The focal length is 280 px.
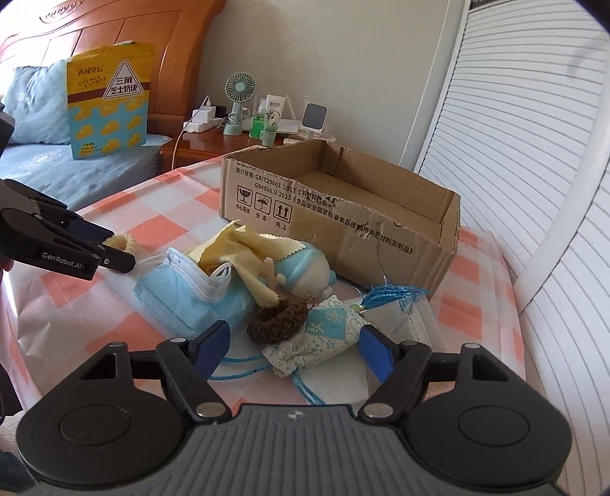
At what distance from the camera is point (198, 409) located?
0.183 ft

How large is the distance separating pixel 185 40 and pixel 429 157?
930 millimetres

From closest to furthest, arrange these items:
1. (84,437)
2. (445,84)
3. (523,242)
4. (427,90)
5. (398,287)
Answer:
(84,437) → (398,287) → (523,242) → (445,84) → (427,90)

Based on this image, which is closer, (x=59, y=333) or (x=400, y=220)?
(x=59, y=333)

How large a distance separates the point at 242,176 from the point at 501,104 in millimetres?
647

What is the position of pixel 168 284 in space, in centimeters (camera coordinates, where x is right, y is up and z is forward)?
(-9.9, -1.8, 20.5)

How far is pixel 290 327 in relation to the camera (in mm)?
183

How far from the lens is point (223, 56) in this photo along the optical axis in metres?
0.841

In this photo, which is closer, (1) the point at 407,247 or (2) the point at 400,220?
(1) the point at 407,247

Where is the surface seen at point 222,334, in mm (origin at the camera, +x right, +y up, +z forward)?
(-32, -32, 119)

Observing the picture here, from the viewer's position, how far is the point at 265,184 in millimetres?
273

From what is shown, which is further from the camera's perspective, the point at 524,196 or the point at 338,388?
the point at 524,196

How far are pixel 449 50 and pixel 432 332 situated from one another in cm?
107.2

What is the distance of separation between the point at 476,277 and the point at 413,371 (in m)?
0.344

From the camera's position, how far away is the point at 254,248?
0.239m

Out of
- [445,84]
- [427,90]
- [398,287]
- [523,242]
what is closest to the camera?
[398,287]

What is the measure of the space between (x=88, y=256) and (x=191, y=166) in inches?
13.23

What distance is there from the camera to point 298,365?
0.175 metres

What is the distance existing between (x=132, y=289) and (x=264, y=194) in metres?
0.157

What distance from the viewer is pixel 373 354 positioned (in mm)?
112

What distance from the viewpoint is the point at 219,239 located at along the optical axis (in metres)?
0.215

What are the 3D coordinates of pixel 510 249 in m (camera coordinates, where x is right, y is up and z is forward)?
(0.411, 0.023, 0.431)

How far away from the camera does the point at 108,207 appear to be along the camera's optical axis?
30.6 centimetres
